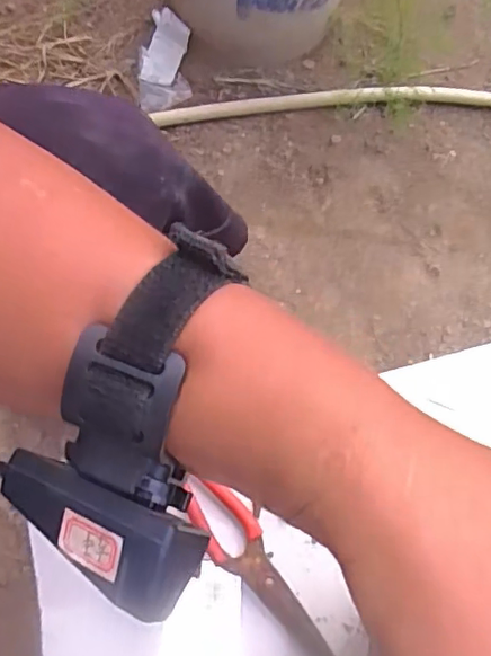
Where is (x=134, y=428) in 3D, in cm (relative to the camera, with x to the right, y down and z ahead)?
(-3.3, 2.9, 19.3)

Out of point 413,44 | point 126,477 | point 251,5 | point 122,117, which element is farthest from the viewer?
point 413,44

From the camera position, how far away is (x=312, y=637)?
1.201ft

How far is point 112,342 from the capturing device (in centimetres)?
19.5

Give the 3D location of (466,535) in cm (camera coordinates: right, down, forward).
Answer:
(5.4, 5.0, 16.9)

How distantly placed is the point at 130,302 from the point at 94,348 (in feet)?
0.059

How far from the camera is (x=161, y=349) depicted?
0.192m

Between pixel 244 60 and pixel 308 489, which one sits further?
pixel 244 60

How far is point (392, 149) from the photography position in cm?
87.6

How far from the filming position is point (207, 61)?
0.906 metres

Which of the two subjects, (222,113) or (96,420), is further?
(222,113)

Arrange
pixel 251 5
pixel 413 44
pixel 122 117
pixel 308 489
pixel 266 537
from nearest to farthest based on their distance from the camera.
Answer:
pixel 308 489 → pixel 122 117 → pixel 266 537 → pixel 251 5 → pixel 413 44

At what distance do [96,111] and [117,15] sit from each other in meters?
0.718

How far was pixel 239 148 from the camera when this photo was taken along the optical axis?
2.818 feet

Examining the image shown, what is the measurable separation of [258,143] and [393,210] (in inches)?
8.16

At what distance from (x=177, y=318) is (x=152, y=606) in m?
0.090

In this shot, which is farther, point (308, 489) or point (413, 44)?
point (413, 44)

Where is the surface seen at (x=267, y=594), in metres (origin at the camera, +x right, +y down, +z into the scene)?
(0.011, 0.141, 0.369)

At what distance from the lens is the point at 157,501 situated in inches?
8.48

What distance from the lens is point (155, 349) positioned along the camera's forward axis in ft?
0.628

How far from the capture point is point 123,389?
0.633 ft

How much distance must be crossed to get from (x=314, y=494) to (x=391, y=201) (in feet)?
2.401

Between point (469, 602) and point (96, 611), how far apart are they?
0.261 m
